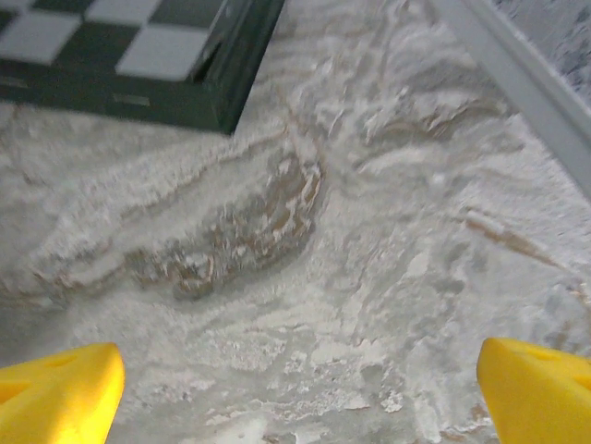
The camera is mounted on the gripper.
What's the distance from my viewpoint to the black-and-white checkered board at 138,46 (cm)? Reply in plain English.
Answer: From the lens, the black-and-white checkered board at 138,46 is about 20.1 centimeters away.
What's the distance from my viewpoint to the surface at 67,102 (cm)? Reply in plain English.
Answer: From the lens, the surface at 67,102 is about 22.1 centimeters away.
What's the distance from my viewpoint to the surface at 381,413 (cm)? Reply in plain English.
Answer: From the lens, the surface at 381,413 is about 14.9 centimeters away.
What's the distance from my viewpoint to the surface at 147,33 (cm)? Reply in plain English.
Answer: From the lens, the surface at 147,33 is about 20.5 centimeters away.
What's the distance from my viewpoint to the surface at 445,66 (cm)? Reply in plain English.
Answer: From the lens, the surface at 445,66 is about 24.2 centimeters away.
